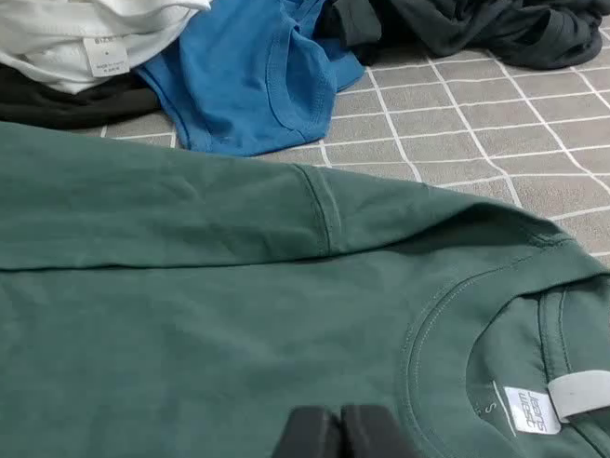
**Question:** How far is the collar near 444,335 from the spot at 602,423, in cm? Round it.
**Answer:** I'd say 8 cm.

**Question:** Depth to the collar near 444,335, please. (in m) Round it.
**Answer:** I'd say 0.37 m.

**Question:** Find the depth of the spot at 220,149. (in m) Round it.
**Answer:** I'd estimate 0.54 m.

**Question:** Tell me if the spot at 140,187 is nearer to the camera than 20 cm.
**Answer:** no

